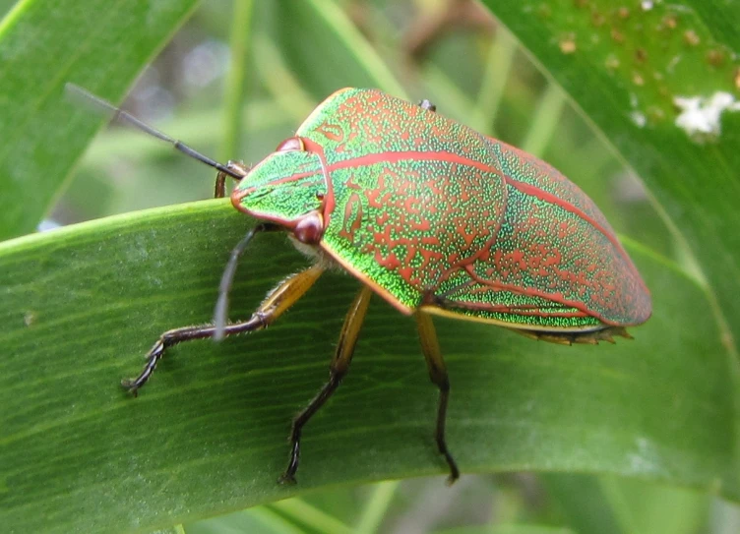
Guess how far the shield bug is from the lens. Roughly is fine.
About 3 cm
